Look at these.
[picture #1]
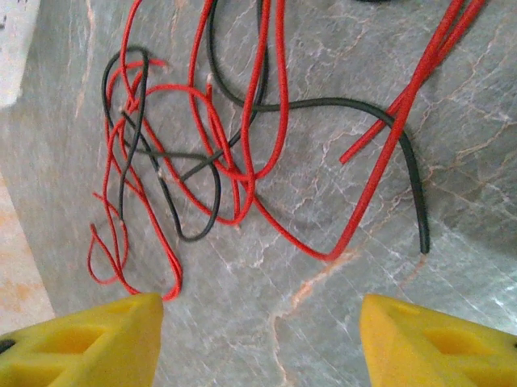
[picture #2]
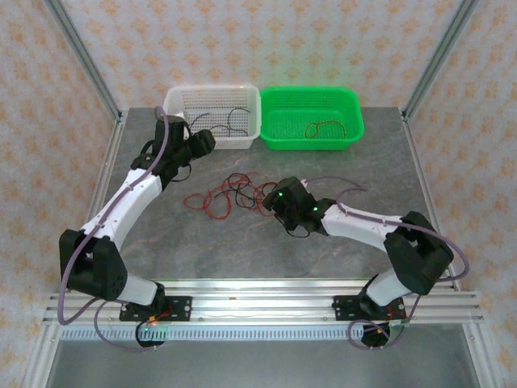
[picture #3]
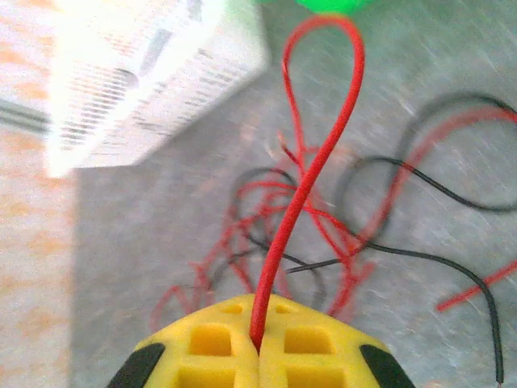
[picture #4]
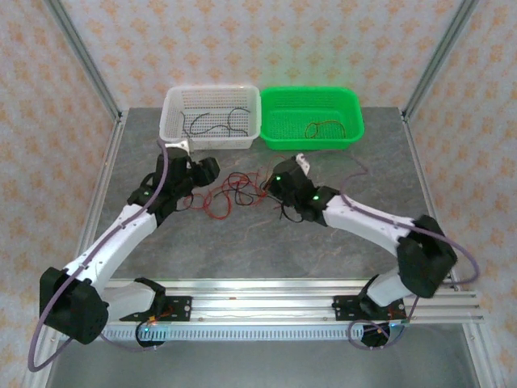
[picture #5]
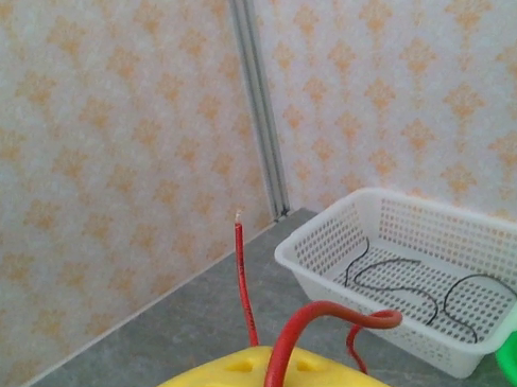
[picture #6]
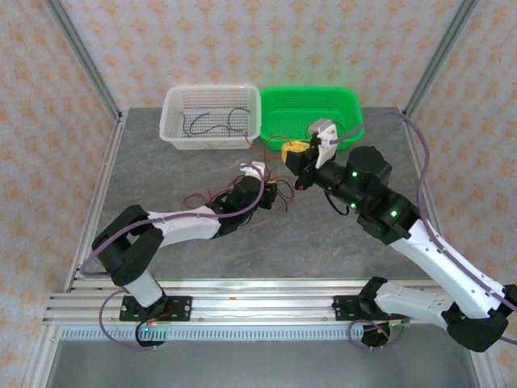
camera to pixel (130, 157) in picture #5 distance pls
roughly 75.9 centimetres
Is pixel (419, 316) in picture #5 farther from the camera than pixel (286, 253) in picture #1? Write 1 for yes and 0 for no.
1
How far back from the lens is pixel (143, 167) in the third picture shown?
roughly 46.3 centimetres
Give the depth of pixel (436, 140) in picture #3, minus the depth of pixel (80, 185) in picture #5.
-50.2 centimetres
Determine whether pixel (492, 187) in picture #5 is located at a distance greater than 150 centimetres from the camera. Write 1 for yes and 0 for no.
0
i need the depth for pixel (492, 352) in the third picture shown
roughly 17.6 centimetres
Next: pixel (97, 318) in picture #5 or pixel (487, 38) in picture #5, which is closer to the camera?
pixel (487, 38) in picture #5
